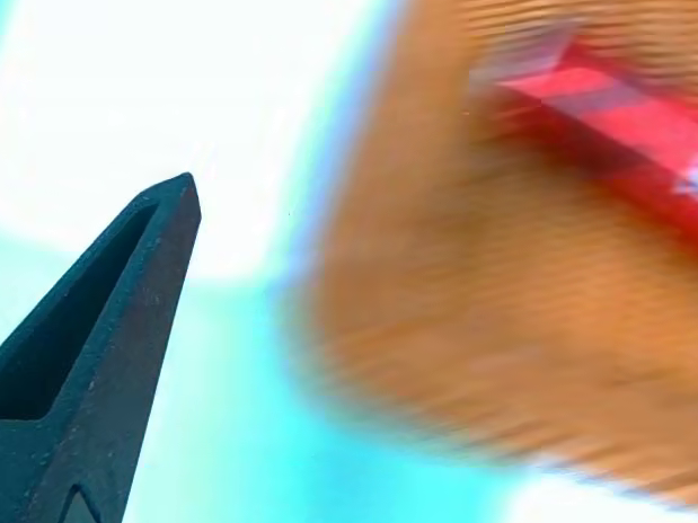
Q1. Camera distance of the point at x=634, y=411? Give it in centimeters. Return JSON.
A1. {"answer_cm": 25.6}

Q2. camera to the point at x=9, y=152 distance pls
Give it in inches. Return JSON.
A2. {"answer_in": 15.6}

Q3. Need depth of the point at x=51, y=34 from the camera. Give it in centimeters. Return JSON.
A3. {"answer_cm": 41.3}

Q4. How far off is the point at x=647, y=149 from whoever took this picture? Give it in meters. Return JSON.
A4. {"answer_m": 0.269}

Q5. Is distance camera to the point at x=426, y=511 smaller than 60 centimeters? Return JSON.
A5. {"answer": true}

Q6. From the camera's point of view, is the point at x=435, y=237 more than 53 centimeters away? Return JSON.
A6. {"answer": false}

